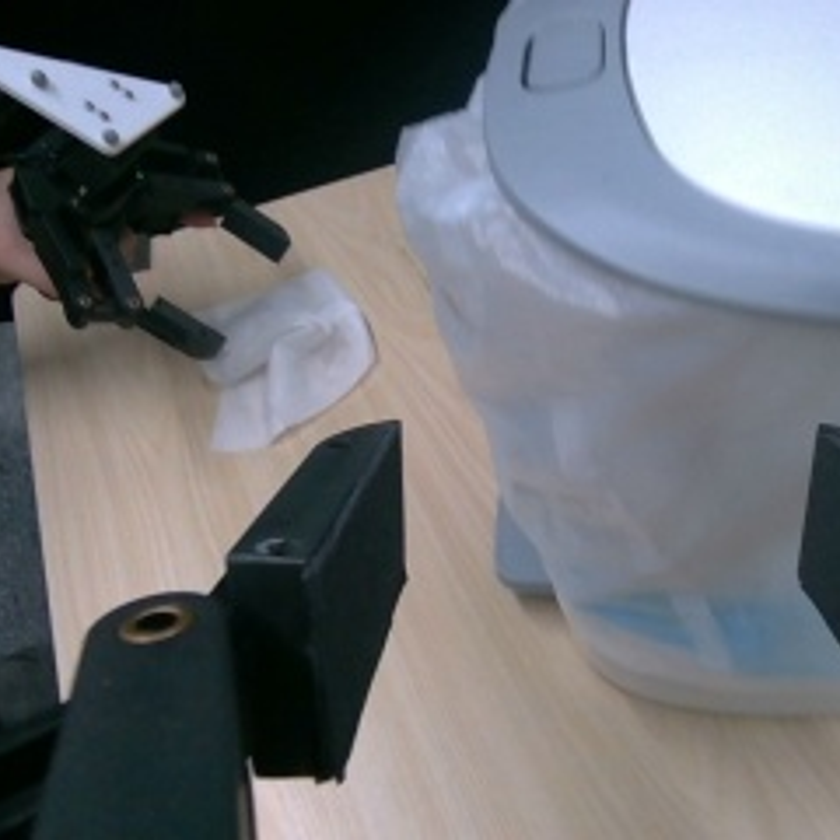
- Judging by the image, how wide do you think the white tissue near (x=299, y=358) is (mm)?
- I'd estimate 97mm.
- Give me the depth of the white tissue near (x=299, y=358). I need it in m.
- Close to 0.473m.
